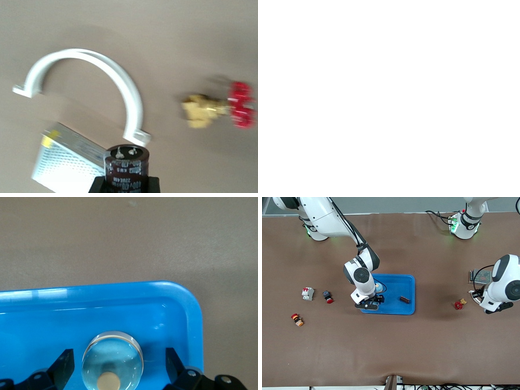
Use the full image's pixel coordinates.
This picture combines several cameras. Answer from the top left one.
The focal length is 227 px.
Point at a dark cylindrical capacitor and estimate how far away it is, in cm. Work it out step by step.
Position in the image: (125, 182)
Endpoints: (106, 184), (147, 184)
Size in pixels = 147 − 106 = 41 px
Real size ≈ 2.7 cm
Depth = focal length × real size / size in pixels = 227 × 2.7 / 41 = 14.9 cm
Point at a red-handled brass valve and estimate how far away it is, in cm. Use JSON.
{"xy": [223, 106], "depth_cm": 25.2}
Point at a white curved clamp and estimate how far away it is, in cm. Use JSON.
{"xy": [122, 78], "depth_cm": 27.1}
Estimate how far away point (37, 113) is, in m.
0.353
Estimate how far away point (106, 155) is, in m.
0.150
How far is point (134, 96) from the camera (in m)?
0.283
